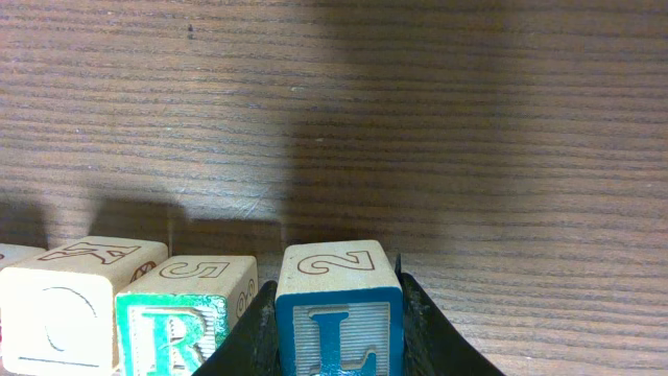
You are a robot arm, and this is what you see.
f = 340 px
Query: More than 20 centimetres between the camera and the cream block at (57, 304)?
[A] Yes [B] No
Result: B
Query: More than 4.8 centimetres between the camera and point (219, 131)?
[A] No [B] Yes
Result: B
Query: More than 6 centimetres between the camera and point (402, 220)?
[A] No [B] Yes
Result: B
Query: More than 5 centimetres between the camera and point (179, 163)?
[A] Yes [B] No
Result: A
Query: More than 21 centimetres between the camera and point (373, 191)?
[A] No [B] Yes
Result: A
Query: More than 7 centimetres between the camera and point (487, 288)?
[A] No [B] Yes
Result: B
